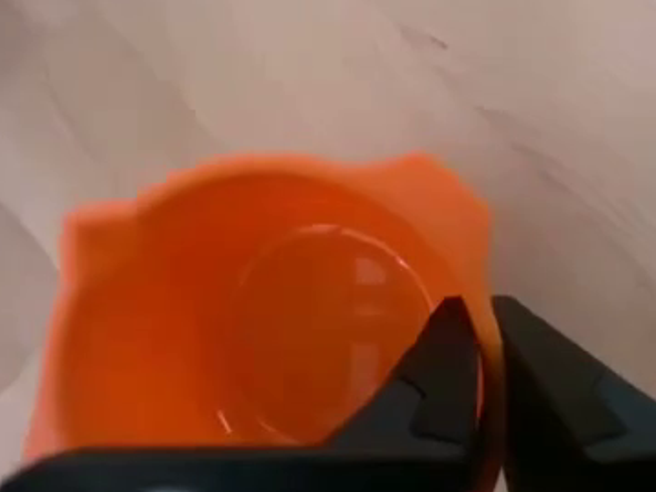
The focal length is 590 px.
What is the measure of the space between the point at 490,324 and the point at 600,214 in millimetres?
42

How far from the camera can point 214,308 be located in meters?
0.123

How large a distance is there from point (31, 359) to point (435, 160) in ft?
0.334

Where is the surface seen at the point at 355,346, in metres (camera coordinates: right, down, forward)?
(0.006, 0.020, 0.121)

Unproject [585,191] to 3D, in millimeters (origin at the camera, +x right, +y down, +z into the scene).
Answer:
(53, -11, 114)

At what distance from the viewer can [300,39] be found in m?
0.131

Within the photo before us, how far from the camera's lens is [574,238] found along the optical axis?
0.114 meters

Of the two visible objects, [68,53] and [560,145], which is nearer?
[560,145]

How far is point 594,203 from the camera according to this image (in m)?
0.113

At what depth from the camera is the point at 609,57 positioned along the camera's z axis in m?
0.113

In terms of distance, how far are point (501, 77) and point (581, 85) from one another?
17 millimetres

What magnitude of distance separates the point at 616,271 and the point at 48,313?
0.412ft

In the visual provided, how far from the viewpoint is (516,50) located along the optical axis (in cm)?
11.8

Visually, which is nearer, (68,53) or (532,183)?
(532,183)

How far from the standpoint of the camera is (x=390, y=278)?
0.387ft

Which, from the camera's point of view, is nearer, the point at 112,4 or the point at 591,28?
the point at 591,28

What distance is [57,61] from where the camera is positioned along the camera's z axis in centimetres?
14.6

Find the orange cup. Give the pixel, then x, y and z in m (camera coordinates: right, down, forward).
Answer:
(249, 317), at (-0.015, 0.014, 0.125)
